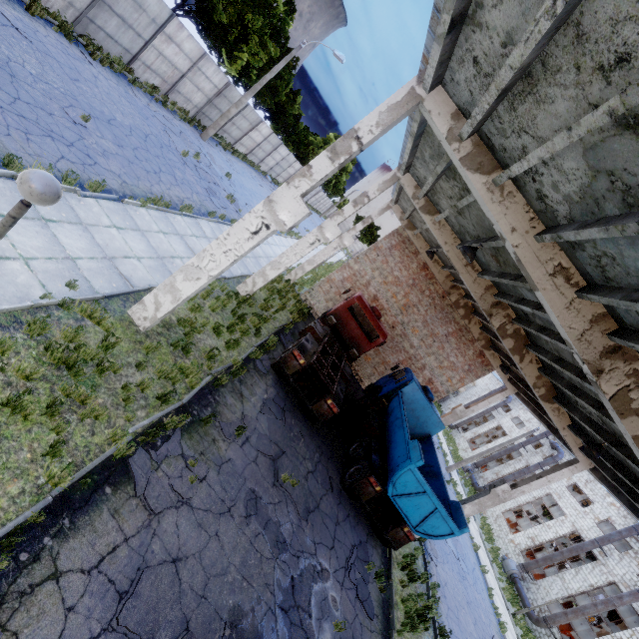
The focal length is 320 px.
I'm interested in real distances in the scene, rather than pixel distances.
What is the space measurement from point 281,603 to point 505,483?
10.4m

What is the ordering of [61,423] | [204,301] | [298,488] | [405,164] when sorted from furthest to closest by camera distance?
[204,301] > [405,164] > [298,488] > [61,423]

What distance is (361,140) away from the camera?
598 cm

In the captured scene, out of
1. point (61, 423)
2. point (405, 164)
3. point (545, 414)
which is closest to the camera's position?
point (61, 423)

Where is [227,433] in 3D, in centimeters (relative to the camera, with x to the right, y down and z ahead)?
(-233, 288, 805)

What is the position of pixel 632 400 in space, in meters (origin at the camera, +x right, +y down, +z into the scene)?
(5.89, 1.53, 6.02)

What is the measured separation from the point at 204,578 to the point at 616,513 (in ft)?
119

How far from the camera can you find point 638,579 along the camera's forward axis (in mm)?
22500

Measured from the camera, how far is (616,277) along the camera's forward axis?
16.3ft

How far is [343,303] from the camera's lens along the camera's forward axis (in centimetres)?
1666

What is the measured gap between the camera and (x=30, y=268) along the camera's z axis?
6.12 m

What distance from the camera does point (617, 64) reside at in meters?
2.85

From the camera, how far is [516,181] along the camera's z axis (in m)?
5.61

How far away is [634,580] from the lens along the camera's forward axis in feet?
74.1

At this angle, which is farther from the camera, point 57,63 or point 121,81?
point 121,81

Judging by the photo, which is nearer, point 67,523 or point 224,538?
point 67,523

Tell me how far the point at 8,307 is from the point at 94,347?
4.84ft

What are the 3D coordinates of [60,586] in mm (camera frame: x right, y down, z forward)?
(-3304, 3406, 4074)

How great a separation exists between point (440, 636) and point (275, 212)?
15.5 m

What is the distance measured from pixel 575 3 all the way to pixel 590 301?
4456 millimetres

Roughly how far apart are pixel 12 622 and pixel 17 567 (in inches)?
20.7

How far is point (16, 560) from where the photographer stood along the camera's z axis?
3.88 meters

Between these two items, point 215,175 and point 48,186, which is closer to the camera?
point 48,186
